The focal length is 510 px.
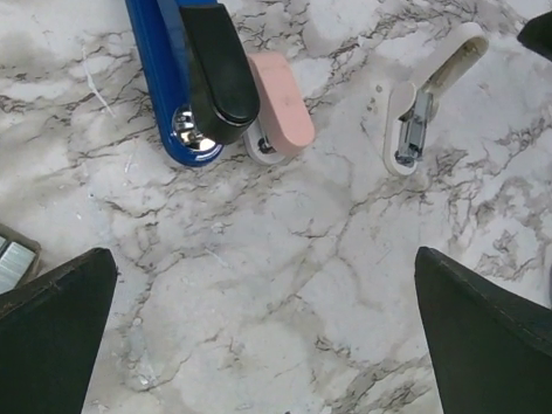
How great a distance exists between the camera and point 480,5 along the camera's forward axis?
1.449 ft

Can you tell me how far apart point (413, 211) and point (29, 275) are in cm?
25.7

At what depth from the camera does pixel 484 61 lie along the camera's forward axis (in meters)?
0.437

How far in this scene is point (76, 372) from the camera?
0.404 feet

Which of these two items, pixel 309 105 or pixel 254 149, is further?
pixel 309 105

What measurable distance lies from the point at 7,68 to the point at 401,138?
24.8 cm

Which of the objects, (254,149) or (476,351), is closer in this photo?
(476,351)

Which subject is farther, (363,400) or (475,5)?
(475,5)

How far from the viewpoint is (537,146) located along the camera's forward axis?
0.465 metres

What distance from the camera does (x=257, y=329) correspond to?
0.301 meters

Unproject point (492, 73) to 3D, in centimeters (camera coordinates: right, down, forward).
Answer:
(19.3, -11.9, 44.1)

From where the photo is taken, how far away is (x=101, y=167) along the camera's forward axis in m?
0.264

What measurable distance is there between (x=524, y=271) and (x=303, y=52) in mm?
273

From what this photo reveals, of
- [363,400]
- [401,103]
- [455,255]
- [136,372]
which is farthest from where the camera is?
[455,255]

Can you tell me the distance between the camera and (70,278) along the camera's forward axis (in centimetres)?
12.0

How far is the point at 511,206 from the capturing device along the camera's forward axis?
43.5 centimetres

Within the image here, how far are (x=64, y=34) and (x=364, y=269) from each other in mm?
231

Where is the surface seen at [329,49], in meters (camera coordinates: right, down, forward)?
(0.037, -0.109, 0.348)

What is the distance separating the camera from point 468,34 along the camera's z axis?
32.4 cm

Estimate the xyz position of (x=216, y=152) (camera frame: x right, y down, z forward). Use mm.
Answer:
(-33, -30, 283)

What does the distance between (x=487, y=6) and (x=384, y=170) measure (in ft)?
0.685

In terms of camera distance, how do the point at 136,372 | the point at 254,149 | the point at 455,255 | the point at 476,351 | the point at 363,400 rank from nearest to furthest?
the point at 476,351 < the point at 136,372 < the point at 254,149 < the point at 363,400 < the point at 455,255

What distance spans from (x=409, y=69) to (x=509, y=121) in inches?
4.88
